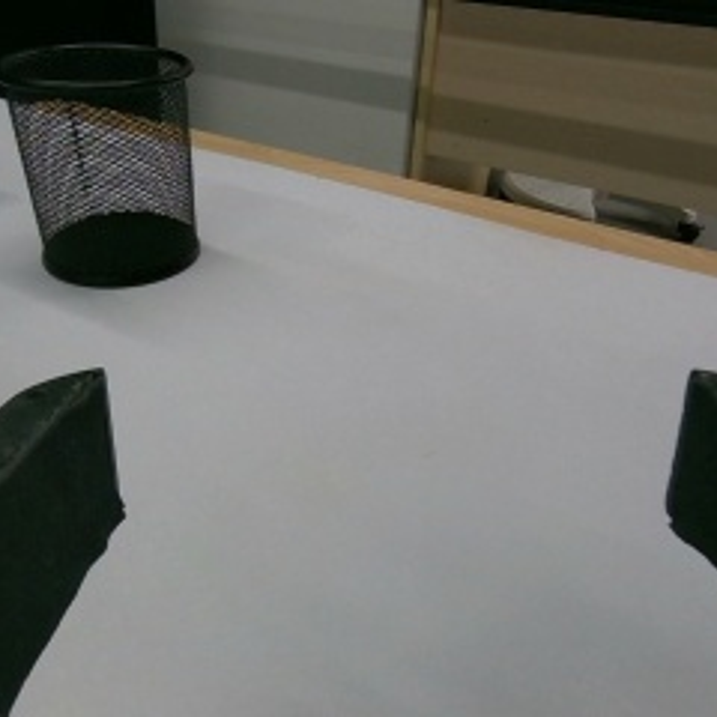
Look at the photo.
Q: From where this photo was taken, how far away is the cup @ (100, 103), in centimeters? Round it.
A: Somewhere near 28 cm.
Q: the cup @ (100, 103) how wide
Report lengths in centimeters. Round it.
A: About 8 cm.
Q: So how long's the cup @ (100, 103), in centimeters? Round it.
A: Probably 13 cm.
